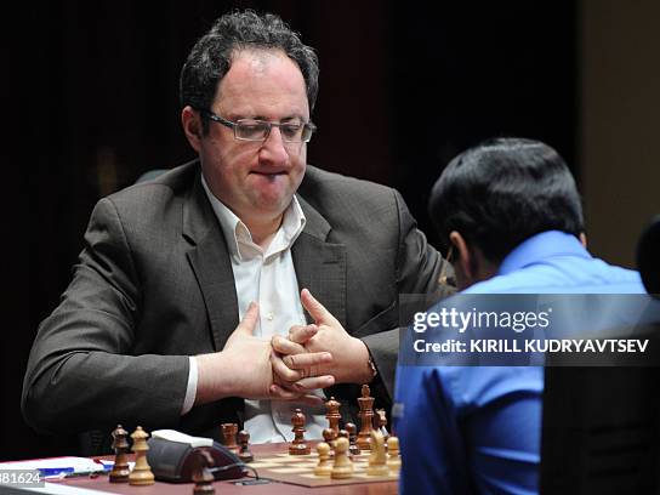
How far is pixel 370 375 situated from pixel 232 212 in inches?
26.4

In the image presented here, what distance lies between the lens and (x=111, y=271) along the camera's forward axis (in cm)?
636

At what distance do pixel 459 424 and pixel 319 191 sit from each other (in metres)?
3.35

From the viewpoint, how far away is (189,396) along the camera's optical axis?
5.83 m

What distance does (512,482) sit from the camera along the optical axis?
3.67 m

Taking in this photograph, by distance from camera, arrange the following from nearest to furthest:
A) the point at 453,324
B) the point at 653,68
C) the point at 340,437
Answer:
the point at 453,324 → the point at 340,437 → the point at 653,68

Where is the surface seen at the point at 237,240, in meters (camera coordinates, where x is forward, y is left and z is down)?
(6.58, 0.22, -0.02)

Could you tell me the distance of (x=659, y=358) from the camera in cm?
342

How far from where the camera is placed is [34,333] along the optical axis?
11.6 m

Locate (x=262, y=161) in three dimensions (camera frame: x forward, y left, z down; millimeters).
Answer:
(6391, 157, -199)

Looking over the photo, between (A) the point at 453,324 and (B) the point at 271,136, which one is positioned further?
(B) the point at 271,136

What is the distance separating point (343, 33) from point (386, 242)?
213 inches

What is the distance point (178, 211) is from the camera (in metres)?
6.64

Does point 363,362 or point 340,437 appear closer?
point 340,437

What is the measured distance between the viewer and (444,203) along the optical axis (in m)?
4.18

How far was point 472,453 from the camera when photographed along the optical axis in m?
3.71

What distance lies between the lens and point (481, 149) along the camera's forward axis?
421 cm

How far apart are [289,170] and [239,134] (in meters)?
0.15

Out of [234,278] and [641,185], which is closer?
[234,278]

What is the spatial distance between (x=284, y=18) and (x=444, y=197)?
25.2ft

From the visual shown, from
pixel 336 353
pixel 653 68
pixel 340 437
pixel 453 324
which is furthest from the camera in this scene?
pixel 653 68

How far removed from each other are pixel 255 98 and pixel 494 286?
8.82 ft

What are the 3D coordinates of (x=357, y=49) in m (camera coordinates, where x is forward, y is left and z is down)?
(12.22, -0.12, -0.88)
